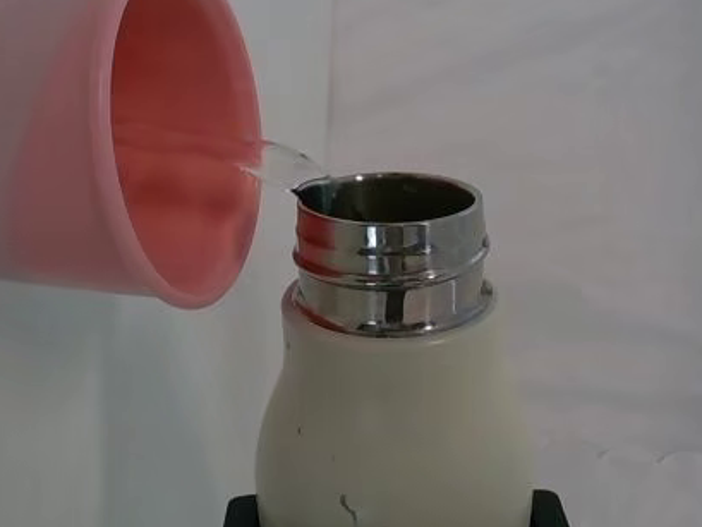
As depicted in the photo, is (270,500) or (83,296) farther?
(83,296)

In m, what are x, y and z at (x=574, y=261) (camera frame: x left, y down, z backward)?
(-0.158, -0.001, -0.474)

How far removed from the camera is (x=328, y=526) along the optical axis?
0.14 metres

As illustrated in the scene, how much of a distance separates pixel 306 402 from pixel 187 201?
0.06 m

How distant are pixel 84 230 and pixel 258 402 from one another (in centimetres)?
29.0

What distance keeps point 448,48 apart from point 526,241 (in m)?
0.16

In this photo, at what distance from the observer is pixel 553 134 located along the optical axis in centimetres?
49.0

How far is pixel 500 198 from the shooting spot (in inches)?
19.43

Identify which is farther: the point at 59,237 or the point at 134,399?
the point at 134,399

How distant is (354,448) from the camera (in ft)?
0.44

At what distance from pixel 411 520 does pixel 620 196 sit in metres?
0.40

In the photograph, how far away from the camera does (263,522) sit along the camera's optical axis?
0.498 feet

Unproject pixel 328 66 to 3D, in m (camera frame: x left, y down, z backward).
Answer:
(0.017, -0.155, -0.541)

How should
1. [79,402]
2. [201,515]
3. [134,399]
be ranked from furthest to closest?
1. [201,515]
2. [134,399]
3. [79,402]

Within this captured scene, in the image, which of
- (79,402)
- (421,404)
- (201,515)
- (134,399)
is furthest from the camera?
(201,515)

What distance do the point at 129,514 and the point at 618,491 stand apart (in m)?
0.33

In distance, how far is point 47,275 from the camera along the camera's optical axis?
4.89 inches

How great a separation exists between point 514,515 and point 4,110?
0.12 m

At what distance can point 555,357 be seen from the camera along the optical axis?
46.8cm

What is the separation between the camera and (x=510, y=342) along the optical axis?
0.48 metres

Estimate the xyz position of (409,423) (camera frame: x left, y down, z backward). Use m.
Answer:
(-0.011, 0.031, -0.130)

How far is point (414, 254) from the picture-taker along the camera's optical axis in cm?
12.3

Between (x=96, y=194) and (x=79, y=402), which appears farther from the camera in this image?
(x=79, y=402)
